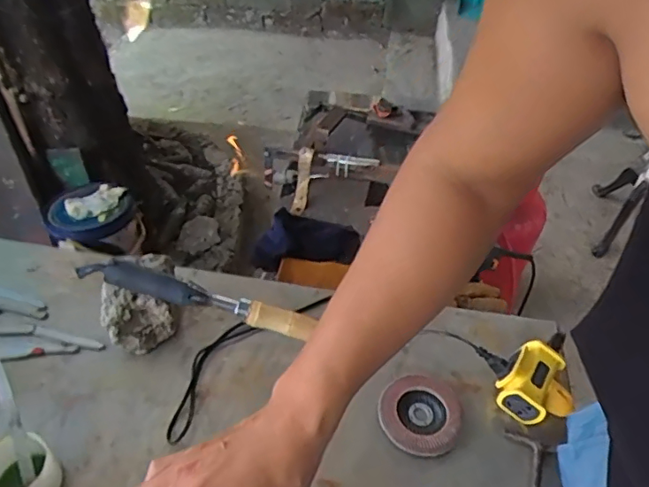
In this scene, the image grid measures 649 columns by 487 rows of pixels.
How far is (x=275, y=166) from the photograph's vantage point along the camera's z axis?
3.689ft

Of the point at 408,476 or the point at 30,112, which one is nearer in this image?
the point at 408,476

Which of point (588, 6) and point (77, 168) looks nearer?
point (588, 6)

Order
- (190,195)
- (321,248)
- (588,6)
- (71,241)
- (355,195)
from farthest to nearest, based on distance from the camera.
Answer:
(190,195) > (71,241) > (355,195) > (321,248) > (588,6)

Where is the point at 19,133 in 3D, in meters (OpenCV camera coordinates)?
(-0.774, -0.279, 1.344)

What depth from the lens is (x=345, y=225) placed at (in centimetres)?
108.6

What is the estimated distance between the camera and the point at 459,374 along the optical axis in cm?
65.6

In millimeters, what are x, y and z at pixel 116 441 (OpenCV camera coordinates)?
(-227, 215, 577)

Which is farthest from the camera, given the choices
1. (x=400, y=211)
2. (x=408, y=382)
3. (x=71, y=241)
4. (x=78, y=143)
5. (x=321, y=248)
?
(x=78, y=143)

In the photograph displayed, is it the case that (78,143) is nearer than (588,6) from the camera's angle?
No

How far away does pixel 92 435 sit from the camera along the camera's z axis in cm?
58.6

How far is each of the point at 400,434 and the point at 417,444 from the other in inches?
0.85

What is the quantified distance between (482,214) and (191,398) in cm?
40.4

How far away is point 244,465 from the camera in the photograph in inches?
13.88

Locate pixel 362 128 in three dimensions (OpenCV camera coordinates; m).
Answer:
(0.094, -0.285, 1.321)

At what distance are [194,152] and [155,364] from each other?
1460 millimetres

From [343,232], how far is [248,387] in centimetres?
47.9

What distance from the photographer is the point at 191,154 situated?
1.988m

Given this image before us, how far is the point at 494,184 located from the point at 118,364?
49.7cm

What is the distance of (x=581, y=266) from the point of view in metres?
1.872

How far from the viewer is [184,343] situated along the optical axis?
0.680 m

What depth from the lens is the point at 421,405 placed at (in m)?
0.617

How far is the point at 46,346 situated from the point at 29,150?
0.912m
